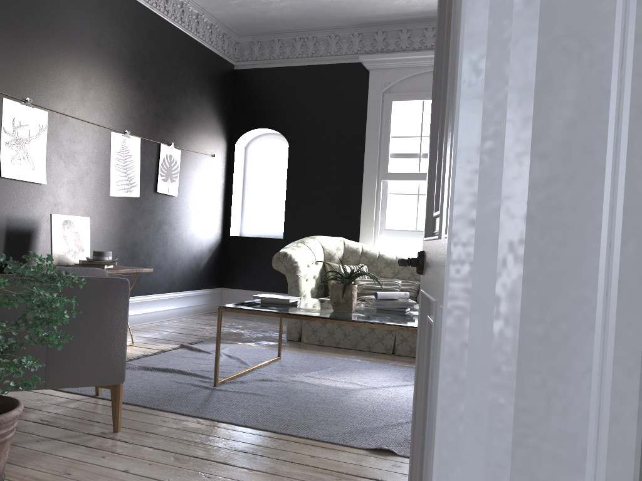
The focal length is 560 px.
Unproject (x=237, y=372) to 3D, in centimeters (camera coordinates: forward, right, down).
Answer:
(428, -64, 93)

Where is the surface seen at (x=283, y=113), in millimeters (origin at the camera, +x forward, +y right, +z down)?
(7688, -516, -1910)

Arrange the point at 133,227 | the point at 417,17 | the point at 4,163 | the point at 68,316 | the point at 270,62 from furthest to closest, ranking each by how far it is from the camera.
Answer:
the point at 270,62, the point at 417,17, the point at 133,227, the point at 4,163, the point at 68,316

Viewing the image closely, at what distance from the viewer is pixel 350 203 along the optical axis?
7350 mm

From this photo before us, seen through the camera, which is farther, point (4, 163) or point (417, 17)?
point (417, 17)

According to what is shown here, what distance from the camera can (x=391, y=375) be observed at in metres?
4.50

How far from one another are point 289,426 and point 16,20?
400 cm

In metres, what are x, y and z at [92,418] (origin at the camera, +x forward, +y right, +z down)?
(3.06, -1.26, 0.92)

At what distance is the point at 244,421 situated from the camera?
3140mm

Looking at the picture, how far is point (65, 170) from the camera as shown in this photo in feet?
17.0

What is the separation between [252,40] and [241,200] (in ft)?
7.37

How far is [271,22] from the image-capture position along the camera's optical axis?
7290mm

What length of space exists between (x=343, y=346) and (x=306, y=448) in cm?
281

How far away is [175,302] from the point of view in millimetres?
6924

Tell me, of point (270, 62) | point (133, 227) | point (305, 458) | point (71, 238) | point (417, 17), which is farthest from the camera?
point (270, 62)

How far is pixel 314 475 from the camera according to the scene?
8.13 feet

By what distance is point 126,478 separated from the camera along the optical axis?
7.65ft

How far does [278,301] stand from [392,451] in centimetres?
163

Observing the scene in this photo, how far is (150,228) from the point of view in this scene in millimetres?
6400

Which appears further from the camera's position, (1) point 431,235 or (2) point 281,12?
(2) point 281,12

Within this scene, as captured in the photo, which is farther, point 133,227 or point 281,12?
point 281,12

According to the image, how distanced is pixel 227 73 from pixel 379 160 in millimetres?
2539

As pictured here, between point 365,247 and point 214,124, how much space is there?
275cm
